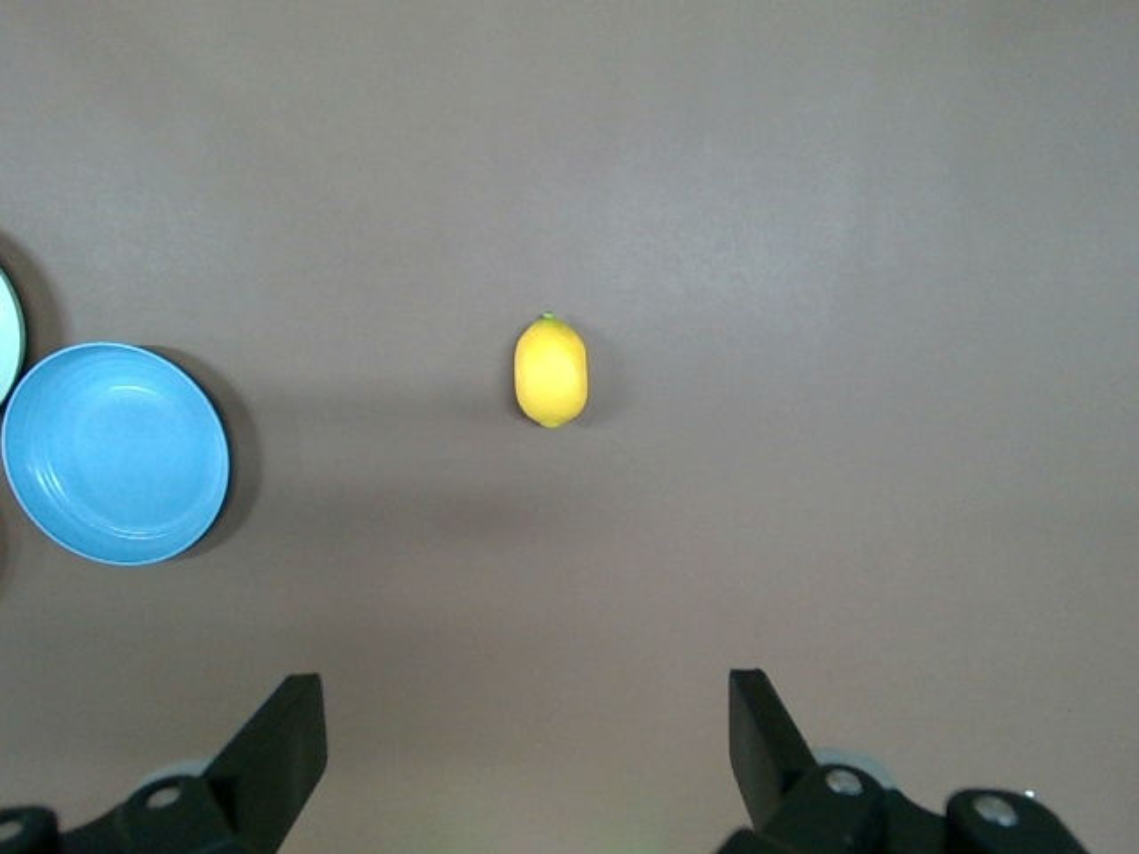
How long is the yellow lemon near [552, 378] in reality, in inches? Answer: 3.6 in
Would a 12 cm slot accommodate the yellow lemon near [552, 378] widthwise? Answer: yes
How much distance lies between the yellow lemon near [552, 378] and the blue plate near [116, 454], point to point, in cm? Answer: 40.2 cm
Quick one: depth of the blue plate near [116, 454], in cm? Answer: 60.9 cm
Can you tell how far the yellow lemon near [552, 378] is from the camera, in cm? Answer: 54.5 cm
